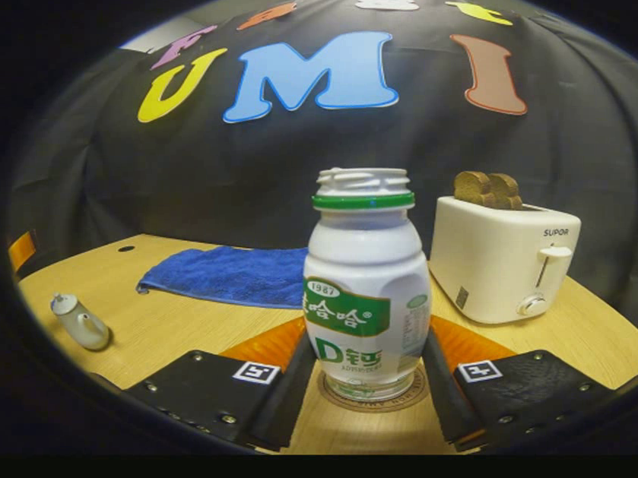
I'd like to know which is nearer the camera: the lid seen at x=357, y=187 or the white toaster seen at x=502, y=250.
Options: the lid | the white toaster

the lid

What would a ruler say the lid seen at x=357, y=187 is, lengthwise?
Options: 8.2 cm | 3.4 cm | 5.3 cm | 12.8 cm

3.4 cm

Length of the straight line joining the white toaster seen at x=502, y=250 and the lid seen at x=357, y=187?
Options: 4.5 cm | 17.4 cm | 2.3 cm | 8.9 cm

17.4 cm

